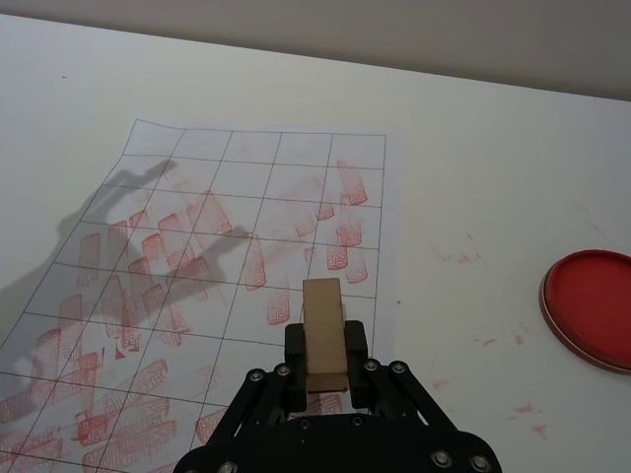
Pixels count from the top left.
[request] The white table located at <472, 148> — depth?
Options: 25.0 centimeters | 16.0 centimeters
[reply] 25.0 centimeters
[request] The stamp located at <325, 330> — depth?
Options: 8.6 centimeters | 16.6 centimeters
[reply] 16.6 centimeters
[request] Point <608, 80> — depth?
Options: 28.3 centimeters | 50.8 centimeters | 15.8 centimeters | 91.1 centimeters
[reply] 28.3 centimeters
[request] Point <491, 227> — depth?
Options: 22.4 centimeters | 11.5 centimeters
[reply] 22.4 centimeters
[request] Point <318, 109> — depth?
Options: 43.5 centimeters | 18.0 centimeters | 27.9 centimeters
[reply] 27.9 centimeters
[request] Point <141, 349> — depth?
Options: 11.3 centimeters | 38.6 centimeters | 20.9 centimeters
[reply] 20.9 centimeters
[request] Point <432, 39> is how far from the camera?
Options: 16.0 centimeters | 30.9 centimeters
[reply] 30.9 centimeters
